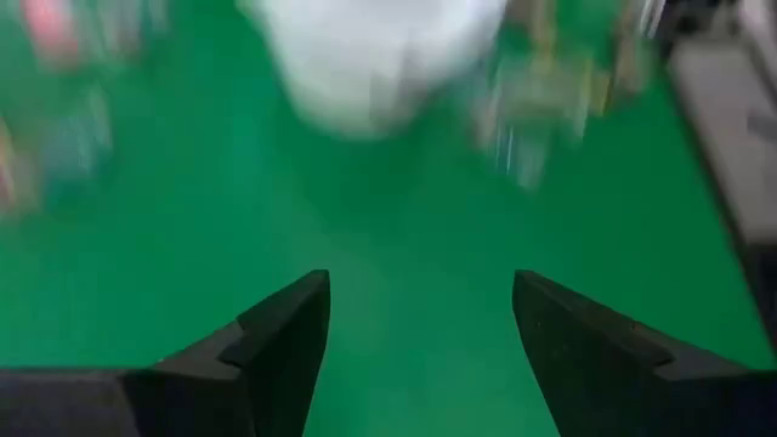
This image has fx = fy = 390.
In 3D, how far are the fingertips from the white bucket located at (368, 52)?
=> Looks like 12.6 centimetres.
